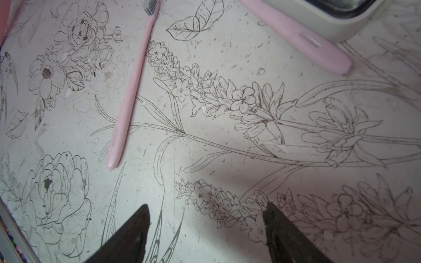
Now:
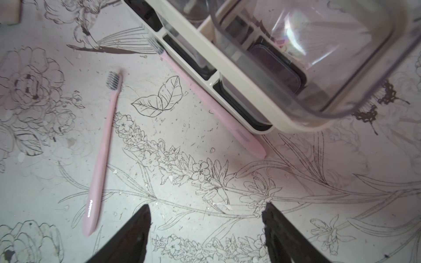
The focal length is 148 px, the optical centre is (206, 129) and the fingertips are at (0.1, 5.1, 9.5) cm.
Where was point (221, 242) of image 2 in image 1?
[269, 198]
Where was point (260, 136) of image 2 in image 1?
[339, 44]
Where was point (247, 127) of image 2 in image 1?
[322, 20]
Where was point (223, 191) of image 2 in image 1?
[275, 126]
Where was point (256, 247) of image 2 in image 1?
[330, 214]
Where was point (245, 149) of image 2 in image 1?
[313, 64]
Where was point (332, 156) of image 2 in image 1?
out of view
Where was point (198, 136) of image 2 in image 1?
[241, 56]
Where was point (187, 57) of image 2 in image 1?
out of view
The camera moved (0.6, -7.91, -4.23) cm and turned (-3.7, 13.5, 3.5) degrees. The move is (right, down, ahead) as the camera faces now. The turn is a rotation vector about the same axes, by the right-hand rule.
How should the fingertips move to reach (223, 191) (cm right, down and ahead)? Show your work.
Same point in image 1: (275, 126)
Lens distortion: small
With the camera's turn undone = (275, 126) rotated by (3.7, -13.5, -3.5) degrees = (236, 114)
Disparity in y = 114 - 191 = -77 px
Pixels from centre = 114 - 129 = -15 px
Depth = (focal length * move down - pixels from centre * move ahead) / disparity = (148 * (-7.91) - (-15) * (-4.23)) / (-77) = (-1170.68 - 63.45) / (-77) = -1234.13 / (-77) = 16.0 cm
Right of the camera ~ 1.8 cm
Down from the camera ~ 6.3 cm
From the fingertips = (right, down, depth) - fingertips = (1.8, 6.3, 16.0) - (0.1, 5.1, 9.5) = (1.7, 1.2, 6.5) cm
Between the fingers? no
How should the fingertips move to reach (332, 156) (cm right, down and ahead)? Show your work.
Same point in image 1: out of view, so can't triangulate
Estimated depth ~ 16.2 cm
Right of the camera ~ 13.8 cm
Down from the camera ~ 2.8 cm
From the fingertips = (right, down, depth) - fingertips = (13.8, 2.8, 16.2) - (0.1, 5.1, 9.5) = (13.7, -2.3, 6.7) cm
Between the fingers? no
